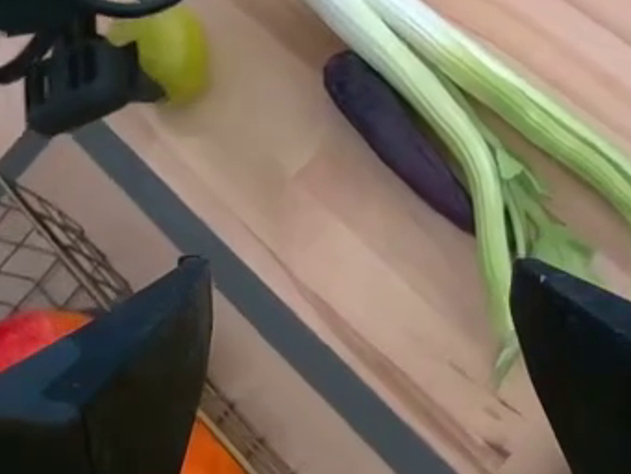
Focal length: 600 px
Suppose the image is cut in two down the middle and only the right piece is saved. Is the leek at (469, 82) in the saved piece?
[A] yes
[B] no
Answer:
[A] yes
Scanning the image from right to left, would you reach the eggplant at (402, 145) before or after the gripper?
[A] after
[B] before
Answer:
[B] before
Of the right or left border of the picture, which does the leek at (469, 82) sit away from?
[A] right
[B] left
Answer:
[B] left
